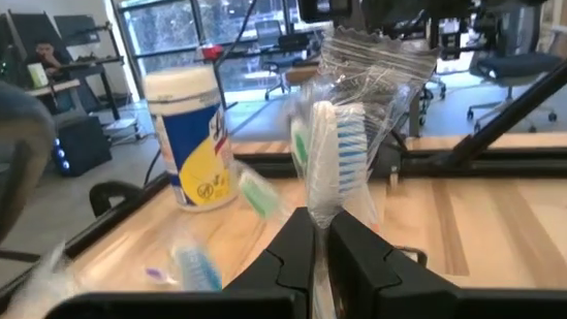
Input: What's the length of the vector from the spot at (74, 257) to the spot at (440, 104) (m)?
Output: 3.85
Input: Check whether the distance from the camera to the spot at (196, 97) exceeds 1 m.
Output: No
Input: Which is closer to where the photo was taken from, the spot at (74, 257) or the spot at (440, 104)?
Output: spot at (74, 257)
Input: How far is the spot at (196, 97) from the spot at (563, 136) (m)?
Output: 0.63
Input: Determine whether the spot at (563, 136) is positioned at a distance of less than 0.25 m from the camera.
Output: No
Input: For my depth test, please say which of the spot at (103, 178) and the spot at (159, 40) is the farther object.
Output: spot at (159, 40)
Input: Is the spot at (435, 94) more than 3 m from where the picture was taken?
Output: Yes
